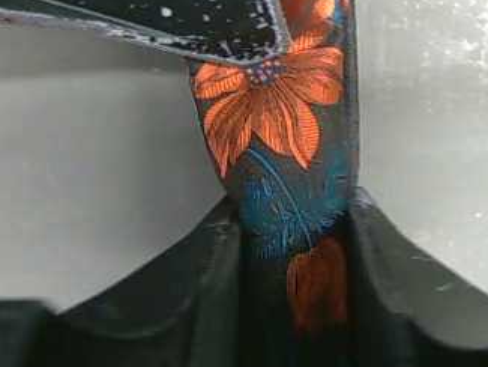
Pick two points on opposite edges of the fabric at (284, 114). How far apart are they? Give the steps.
True size ≈ 3.4 cm
Opposite edges: (200, 117), (356, 112)
Apparent size = √((356 - 200)² + (117 - 112)²) = 156 px
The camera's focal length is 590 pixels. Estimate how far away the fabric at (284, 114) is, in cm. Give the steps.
Depth = focal length × true size / apparent size = 590 × 3.4 / 156 = 12.9 cm
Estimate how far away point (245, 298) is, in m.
0.125
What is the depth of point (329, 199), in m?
0.125
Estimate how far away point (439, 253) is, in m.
0.155
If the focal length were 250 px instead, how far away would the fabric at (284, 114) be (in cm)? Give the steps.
Depth = focal length × true size / apparent size = 250 × 3.4 / 156 = 5.4 cm
